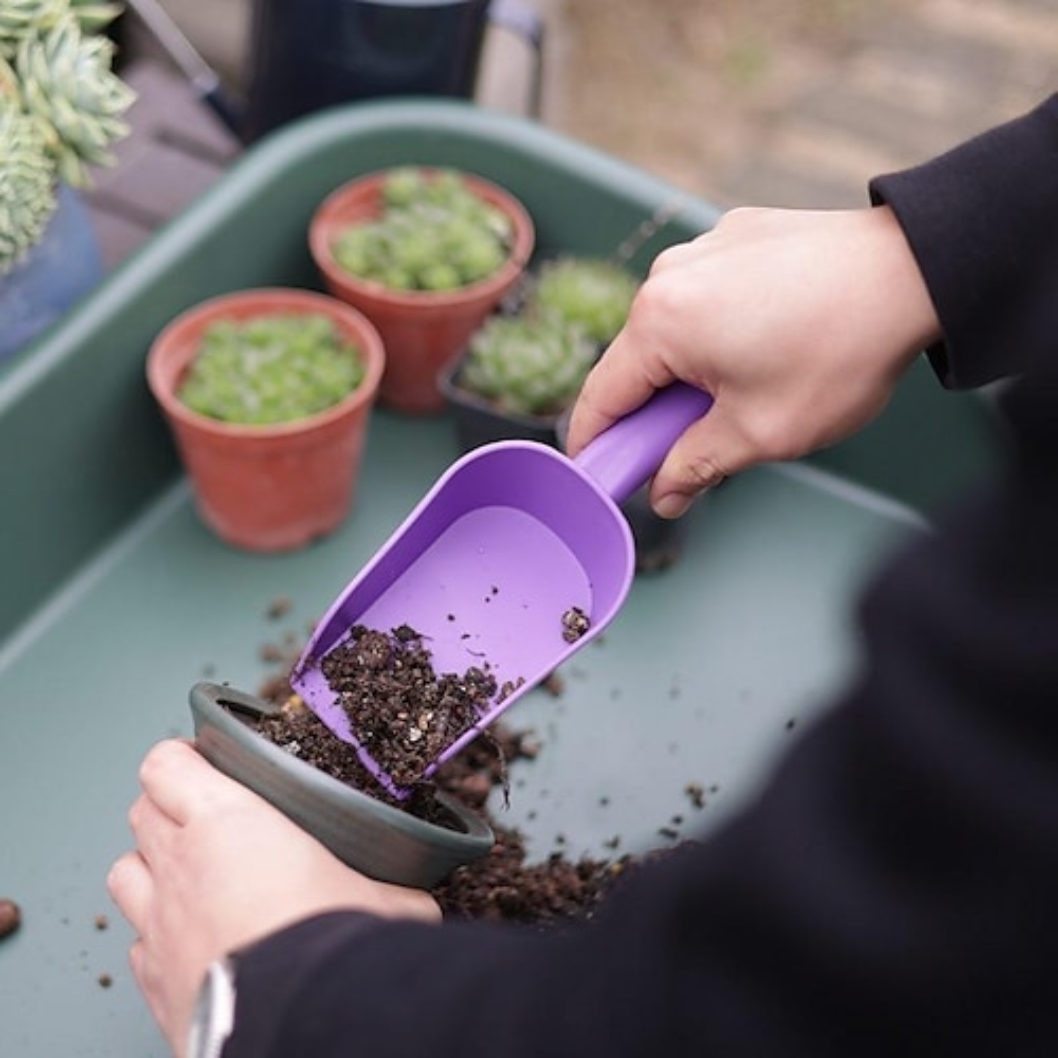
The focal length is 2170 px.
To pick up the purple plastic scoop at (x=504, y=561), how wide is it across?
Approximately 7.7 centimetres
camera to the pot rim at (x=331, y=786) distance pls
Approximately 67.2 centimetres
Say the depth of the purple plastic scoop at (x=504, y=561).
Approximately 78.0 centimetres
